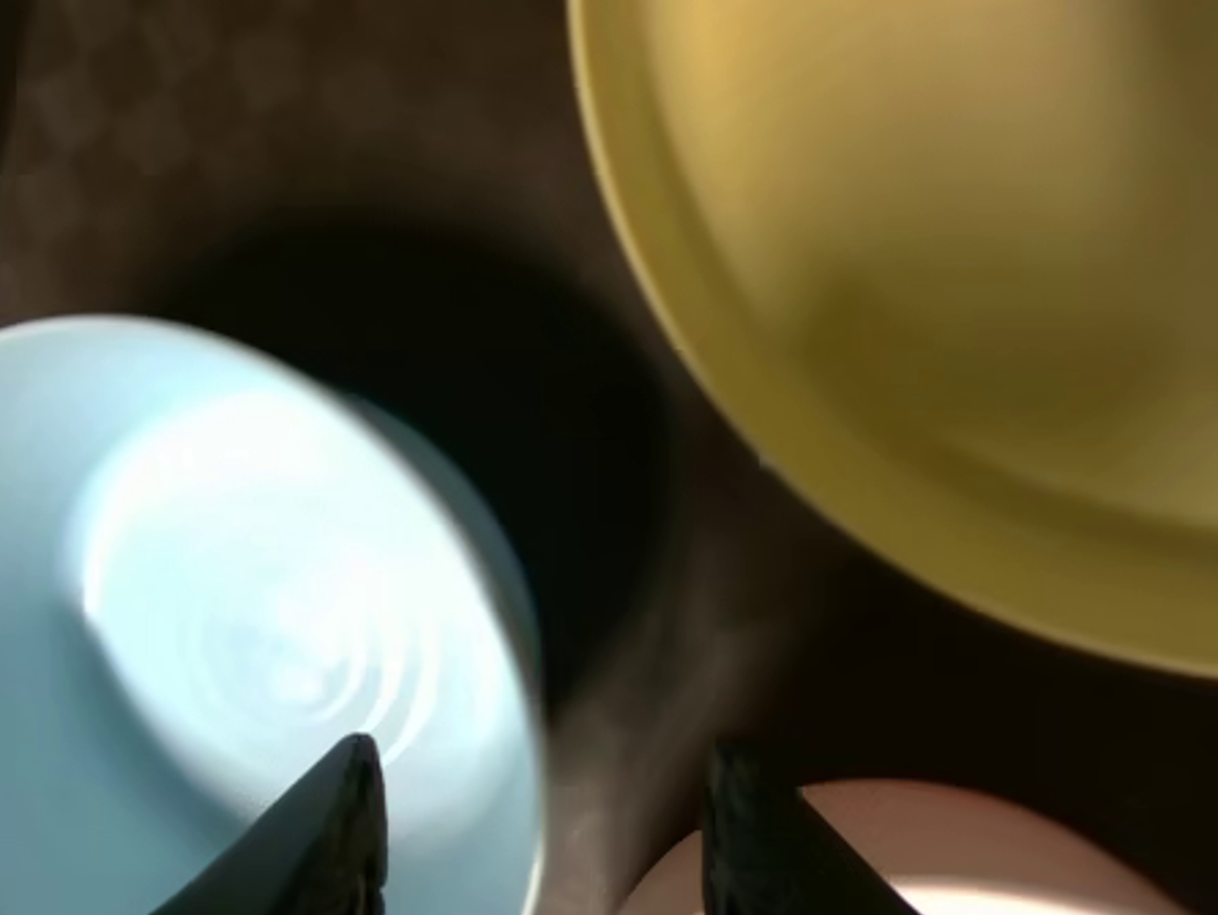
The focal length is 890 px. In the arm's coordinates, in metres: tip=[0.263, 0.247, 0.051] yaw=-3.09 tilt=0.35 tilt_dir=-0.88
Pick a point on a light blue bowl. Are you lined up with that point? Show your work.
Light blue bowl: pixel (64, 695)
Going straight down, the gripper lands at: (611, 636)
Gap right in the image ≈ -0.106 m
Gap up in the image ≈ -0.018 m
Image right, in the arm's axes = (cos(yaw), sin(yaw)) = (cos(-3.09), sin(-3.09)) = (-0.999, -0.052)
Image up, in the arm's axes = (-sin(yaw), cos(yaw)) = (0.052, -0.999)
Move = gap right × image right + gap up × image up = -0.106 × (-0.999, -0.052) + (-0.018) × (0.052, -0.999) = (0.105, 0.023) m
Goal = tip + move = (0.263, 0.247) + (0.105, 0.023) = (0.368, 0.270) m
Length of the move = √(0.105² + 0.023²) = 0.107 m
Lined up (within 0.02 m)? 0.107 ≥ 0.02, so no
